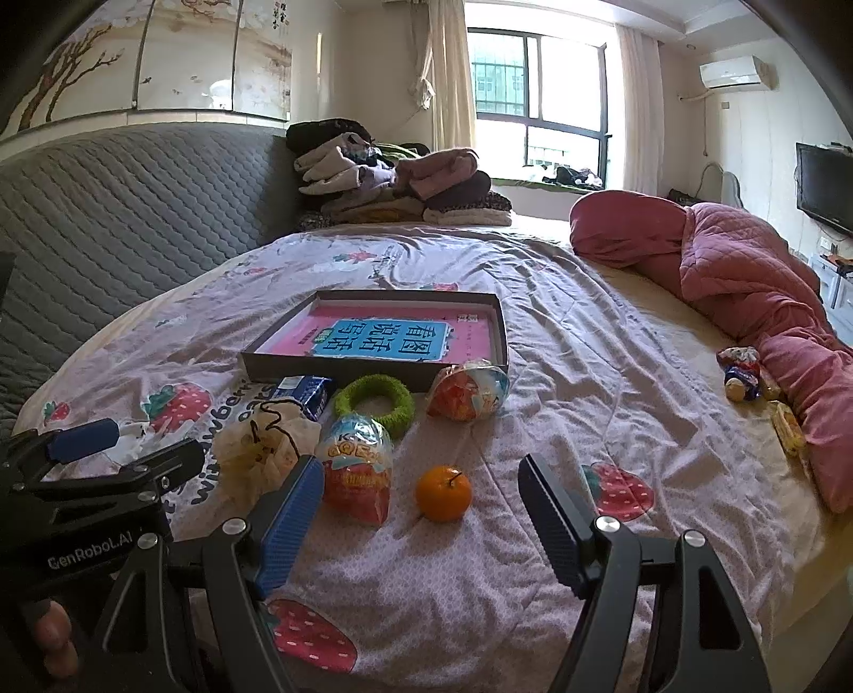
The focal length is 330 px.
Prompt: If the blue snack packet @ [306, 391] were shoved straight away from the tangerine @ [442, 494], which way would it slide in the camera's view, right or left?
Response: Left

Prompt: Does moving the tangerine @ [442, 494] leftward, as the camera sees it, eat into the gap between it and the blue snack packet @ [306, 391]?
Response: Yes

